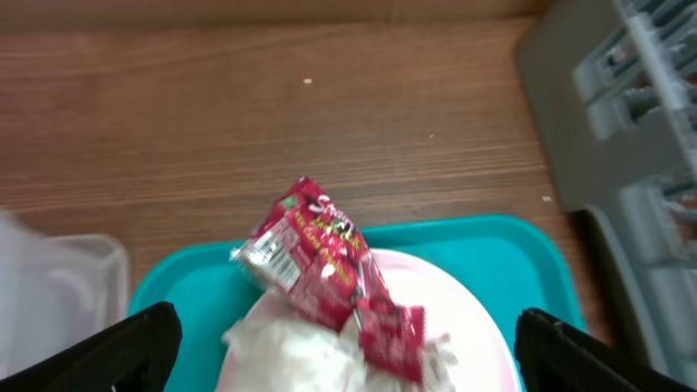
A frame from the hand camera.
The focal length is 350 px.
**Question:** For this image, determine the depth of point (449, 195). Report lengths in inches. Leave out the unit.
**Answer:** 11.2

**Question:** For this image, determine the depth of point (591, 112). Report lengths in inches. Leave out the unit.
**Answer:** 9.9

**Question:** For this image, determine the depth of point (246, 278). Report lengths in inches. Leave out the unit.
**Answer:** 10.0

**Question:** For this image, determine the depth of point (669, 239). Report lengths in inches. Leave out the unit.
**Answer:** 8.2

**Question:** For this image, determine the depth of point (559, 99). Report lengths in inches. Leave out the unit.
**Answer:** 11.0

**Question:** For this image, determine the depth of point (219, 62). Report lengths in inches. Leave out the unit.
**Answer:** 12.3

